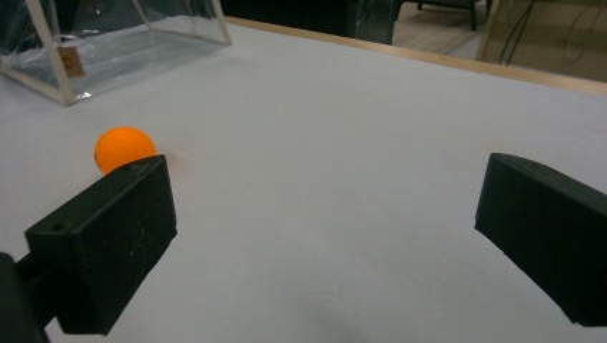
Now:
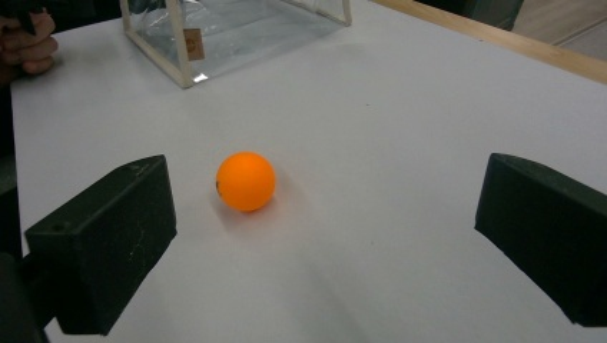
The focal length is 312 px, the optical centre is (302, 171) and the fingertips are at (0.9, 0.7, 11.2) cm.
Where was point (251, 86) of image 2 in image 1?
[137, 95]
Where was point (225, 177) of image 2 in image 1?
[102, 148]
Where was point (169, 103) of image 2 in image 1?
[50, 119]
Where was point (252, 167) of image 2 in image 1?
[128, 136]
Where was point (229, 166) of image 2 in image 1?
[105, 139]
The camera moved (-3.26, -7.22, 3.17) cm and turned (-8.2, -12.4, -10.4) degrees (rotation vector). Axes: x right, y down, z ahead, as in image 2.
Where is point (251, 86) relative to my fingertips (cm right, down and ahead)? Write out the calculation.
In image 1: (137, 95)
Lens distortion: small
With the camera's turn undone = (137, 95) rotated by (8.2, 12.4, 10.4) degrees = (229, 32)
Parallax in y = 32 - 86 = -54 px
Pixels from centre = 32 - 171 = -139 px
Depth = (focal length · move down - pixels from centre · move ahead) / parallax = (312 · (-7.22) - (-139) · 3.17) / (-54) = (-2252.64 - (-440.63)) / (-54) = -1812.01 / (-54) = 33.6 cm
Right of the camera = (x - centre x) · depth / focal length = (251 - 302) · 33.6 / 312 = -5.5 cm
Down from the camera = (y - centre y) · depth / focal length = (86 - 171) · 33.6 / 312 = -9.2 cm
From the fingertips = (right, down, depth) - fingertips = (-5.5, -9.2, 33.6) - (0.9, 0.7, 11.2) = (-6.4, -9.9, 22.4) cm
Between the fingers? no
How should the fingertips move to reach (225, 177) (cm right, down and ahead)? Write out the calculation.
In image 1: (102, 148)
Lens distortion: small
With the camera's turn undone = (102, 148) rotated by (8.2, 12.4, 10.4) degrees = (193, 80)
Parallax in y = 80 - 177 = -97 px
Pixels from centre = 80 - 171 = -91 px
Depth = (focal length · move down - pixels from centre · move ahead) / parallax = (312 · (-7.22) - (-91) · 3.17) / (-97) = (-2252.64 - (-288.47)) / (-97) = -1964.17 / (-97) = 20.2 cm
Right of the camera = (x - centre x) · depth / focal length = (225 - 302) · 20.2 / 312 = -5.0 cm
Down from the camera = (y - centre y) · depth / focal length = (177 - 171) · 20.2 / 312 = 0.4 cm
From the fingertips = (right, down, depth) - fingertips = (-5.0, 0.4, 20.2) - (0.9, 0.7, 11.2) = (-5.9, -0.3, 9.0) cm
Between the fingers? no
